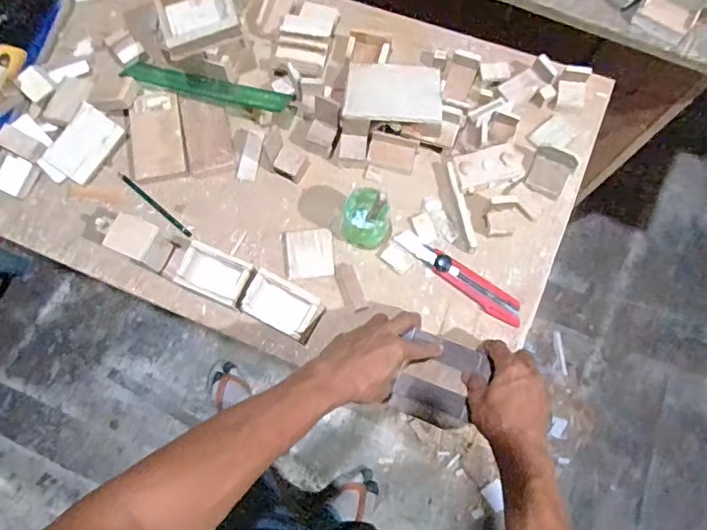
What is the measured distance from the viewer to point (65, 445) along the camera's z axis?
1340 mm

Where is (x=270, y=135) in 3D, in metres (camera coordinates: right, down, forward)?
(-0.110, -0.169, 0.646)

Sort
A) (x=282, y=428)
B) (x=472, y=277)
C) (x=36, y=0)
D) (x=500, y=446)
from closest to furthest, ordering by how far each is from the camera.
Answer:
(x=282, y=428)
(x=500, y=446)
(x=472, y=277)
(x=36, y=0)

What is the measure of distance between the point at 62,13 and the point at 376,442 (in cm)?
121.9

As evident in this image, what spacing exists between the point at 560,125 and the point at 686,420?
119.3 centimetres

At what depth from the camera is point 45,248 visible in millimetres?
670

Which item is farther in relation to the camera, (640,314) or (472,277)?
(640,314)

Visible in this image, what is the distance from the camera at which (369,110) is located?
25.17 inches

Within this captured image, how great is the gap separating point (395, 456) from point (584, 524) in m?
0.543

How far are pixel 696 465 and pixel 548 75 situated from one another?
4.298 ft

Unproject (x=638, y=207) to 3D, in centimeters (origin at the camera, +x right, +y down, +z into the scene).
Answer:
(87.8, -17.7, 159.4)

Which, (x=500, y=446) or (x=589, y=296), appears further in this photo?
(x=589, y=296)

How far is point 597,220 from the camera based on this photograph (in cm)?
159.1

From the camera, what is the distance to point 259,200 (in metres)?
0.685

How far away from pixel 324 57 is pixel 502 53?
258 mm

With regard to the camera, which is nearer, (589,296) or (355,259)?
(355,259)

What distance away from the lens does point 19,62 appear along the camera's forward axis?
2.221 feet

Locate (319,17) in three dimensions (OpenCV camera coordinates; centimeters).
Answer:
(-5.1, -36.7, 73.8)

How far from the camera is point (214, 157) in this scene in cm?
68.8

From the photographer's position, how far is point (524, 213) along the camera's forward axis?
678 millimetres

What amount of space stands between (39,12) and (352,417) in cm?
115.7

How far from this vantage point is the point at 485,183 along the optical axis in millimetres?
672

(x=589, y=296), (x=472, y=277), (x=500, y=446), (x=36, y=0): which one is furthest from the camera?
(x=589, y=296)
